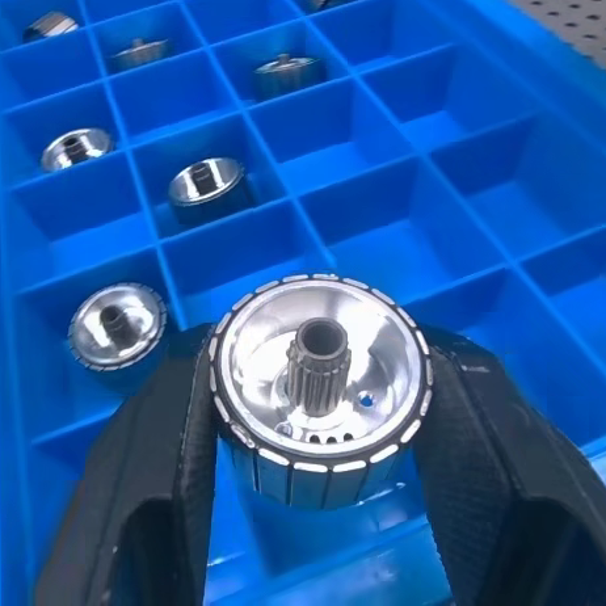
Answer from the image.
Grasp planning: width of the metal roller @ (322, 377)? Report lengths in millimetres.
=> 35 mm
